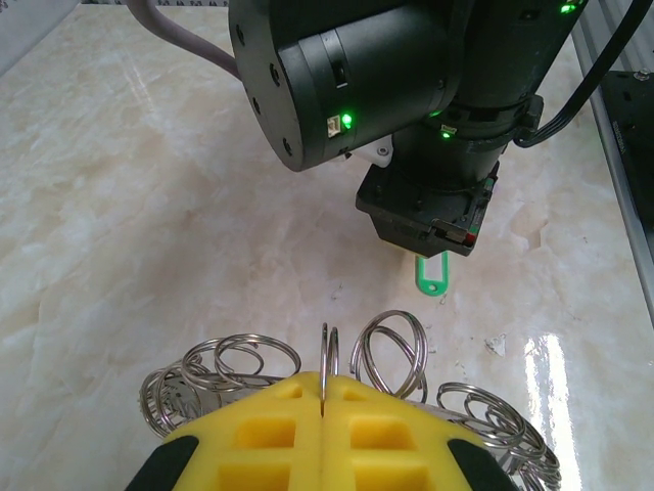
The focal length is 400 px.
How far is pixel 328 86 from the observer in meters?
0.112

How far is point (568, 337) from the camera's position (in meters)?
0.268

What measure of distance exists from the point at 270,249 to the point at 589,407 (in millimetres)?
242

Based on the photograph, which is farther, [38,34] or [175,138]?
[38,34]

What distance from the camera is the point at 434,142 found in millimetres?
181

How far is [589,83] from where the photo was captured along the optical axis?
16.7 cm

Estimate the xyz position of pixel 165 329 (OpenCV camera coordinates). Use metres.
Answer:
(-0.114, 0.060, 0.295)

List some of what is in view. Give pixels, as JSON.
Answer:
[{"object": "keyring", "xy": [393, 353]}]

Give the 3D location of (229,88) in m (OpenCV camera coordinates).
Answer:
(-0.105, -0.185, 0.463)

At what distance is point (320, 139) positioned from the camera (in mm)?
122

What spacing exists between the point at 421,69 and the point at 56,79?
554mm

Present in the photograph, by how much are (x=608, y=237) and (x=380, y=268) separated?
0.180 meters

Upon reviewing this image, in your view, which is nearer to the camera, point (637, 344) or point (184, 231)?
point (637, 344)

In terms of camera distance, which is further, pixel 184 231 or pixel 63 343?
pixel 184 231

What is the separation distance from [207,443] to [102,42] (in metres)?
0.647

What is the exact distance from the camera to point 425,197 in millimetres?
208

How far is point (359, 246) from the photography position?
1.064 feet

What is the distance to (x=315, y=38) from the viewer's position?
10.8 centimetres
